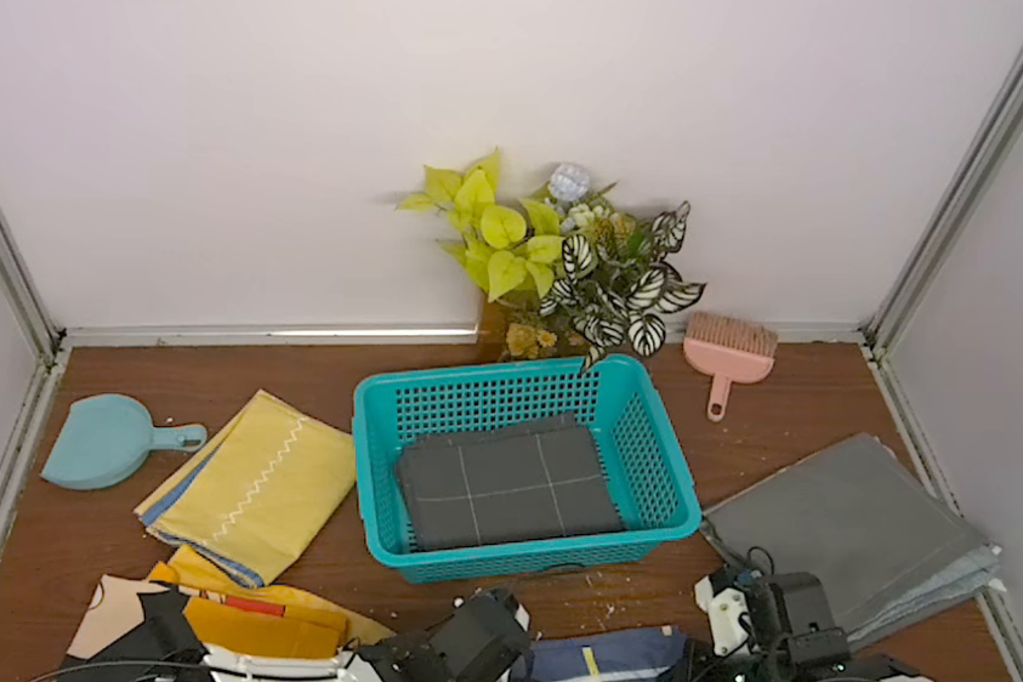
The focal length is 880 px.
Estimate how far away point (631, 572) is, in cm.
99.6
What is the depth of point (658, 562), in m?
1.00
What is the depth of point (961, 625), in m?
0.97
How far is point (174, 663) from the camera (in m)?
0.50
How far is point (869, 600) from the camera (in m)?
0.95
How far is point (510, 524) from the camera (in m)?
1.02
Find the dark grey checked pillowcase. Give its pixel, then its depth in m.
(539, 477), 1.067 m
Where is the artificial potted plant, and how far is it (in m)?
(544, 299), 0.932 m
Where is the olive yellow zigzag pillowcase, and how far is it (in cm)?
(246, 499), 105.0 cm
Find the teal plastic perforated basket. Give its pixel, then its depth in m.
(568, 461), 1.075 m
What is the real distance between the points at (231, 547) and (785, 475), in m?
0.66
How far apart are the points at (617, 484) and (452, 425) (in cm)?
21.3
